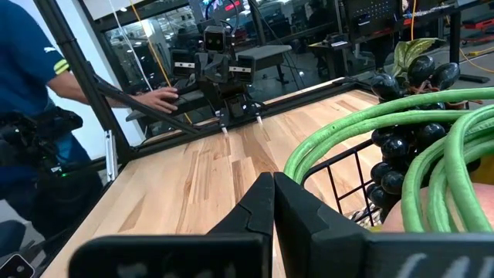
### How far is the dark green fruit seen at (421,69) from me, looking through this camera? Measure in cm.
about 18.6 cm

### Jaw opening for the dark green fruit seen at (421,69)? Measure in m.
about 0.023 m

